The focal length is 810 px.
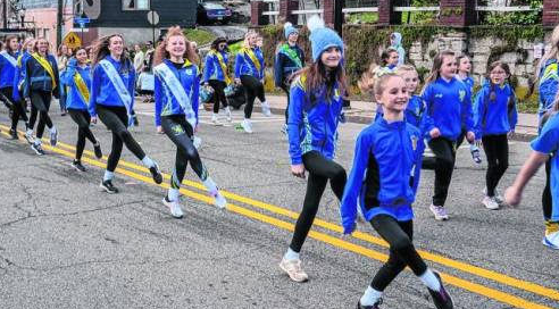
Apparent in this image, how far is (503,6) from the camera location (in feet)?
69.5

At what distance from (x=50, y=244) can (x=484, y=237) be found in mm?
3878

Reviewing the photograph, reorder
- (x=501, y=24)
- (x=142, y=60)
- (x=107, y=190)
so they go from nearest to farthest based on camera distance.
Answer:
(x=107, y=190), (x=501, y=24), (x=142, y=60)

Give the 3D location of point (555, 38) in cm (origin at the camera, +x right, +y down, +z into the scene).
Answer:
(252, -106, 750)

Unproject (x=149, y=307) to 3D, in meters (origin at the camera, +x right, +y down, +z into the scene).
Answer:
(-0.87, 1.03, 5.45)

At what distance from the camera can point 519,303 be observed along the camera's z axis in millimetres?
5427

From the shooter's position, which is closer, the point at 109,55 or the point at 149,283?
the point at 149,283

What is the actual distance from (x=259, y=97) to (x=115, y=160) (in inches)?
272

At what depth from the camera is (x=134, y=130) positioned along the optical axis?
642 inches

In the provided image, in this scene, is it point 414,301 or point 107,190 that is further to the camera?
point 107,190

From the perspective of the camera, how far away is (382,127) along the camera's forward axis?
4899 millimetres

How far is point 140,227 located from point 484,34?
1496 centimetres

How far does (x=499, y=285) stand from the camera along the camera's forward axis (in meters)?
5.83

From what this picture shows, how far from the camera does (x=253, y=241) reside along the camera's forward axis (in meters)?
7.24

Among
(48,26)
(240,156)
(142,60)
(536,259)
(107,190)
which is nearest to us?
(536,259)

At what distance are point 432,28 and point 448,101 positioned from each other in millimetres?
14803

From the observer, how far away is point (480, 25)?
2106 centimetres

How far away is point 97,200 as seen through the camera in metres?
9.25

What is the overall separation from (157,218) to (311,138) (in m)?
2.70

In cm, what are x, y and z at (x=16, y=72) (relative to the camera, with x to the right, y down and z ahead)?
(-462, -145, 1429)

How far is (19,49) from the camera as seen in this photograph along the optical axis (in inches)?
641

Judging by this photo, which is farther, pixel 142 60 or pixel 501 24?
pixel 142 60

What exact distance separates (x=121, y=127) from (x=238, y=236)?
2.90 metres
